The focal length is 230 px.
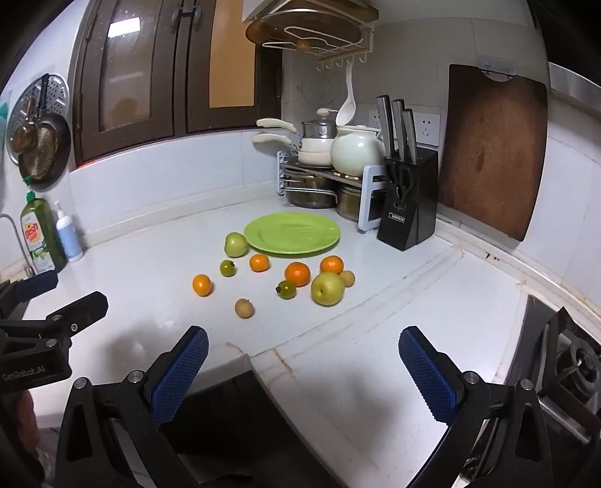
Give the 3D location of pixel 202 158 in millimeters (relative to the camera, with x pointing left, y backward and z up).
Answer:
(319, -632, 312)

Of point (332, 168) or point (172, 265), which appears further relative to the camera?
point (332, 168)

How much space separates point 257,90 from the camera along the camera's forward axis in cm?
67.0

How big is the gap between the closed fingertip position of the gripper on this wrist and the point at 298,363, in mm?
154

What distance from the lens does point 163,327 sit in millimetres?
285

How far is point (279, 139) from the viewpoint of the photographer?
67.5 cm

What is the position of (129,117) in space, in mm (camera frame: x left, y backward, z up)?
(555, -477, 448)

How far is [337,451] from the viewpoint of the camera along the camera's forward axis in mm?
161

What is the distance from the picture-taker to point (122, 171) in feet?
1.621

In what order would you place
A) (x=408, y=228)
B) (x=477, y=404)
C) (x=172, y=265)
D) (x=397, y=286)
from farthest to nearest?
(x=408, y=228) → (x=172, y=265) → (x=397, y=286) → (x=477, y=404)

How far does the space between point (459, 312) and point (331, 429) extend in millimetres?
282

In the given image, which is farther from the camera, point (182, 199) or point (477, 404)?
point (182, 199)

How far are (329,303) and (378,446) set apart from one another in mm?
208

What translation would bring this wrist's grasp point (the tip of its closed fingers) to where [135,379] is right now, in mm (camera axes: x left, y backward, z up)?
(63, 70, -8)

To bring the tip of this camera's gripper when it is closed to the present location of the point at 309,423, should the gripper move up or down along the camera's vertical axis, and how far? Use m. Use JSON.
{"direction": "down", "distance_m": 0.129}

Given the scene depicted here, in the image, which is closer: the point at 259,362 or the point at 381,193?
the point at 259,362

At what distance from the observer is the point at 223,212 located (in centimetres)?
68.3

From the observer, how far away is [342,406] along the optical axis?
0.205m

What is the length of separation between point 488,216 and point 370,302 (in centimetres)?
38.2

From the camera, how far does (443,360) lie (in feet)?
0.243

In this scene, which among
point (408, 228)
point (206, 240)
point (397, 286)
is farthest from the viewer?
point (206, 240)

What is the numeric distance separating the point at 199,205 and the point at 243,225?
210 mm

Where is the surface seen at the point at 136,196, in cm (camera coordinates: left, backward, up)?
(51.0, -55.6, 18.7)

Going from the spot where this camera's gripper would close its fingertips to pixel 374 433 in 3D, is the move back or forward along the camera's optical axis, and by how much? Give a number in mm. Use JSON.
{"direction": "forward", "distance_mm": 46}

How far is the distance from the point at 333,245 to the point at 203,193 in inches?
18.46

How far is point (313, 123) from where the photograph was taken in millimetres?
619

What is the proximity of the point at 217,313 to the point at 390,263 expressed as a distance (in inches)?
13.32
